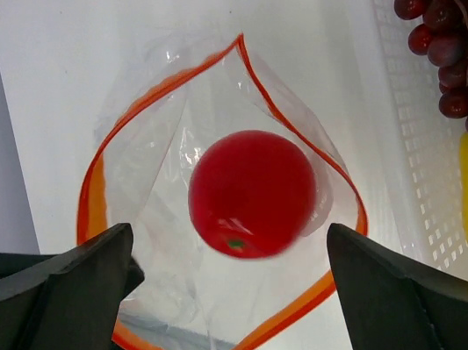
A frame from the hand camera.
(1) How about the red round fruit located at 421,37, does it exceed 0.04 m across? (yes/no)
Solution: No
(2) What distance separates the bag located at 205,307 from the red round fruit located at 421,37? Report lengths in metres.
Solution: Approximately 0.407 m
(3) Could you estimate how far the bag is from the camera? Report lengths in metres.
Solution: Approximately 0.482 m
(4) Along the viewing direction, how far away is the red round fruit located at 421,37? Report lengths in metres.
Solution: Approximately 0.218 m
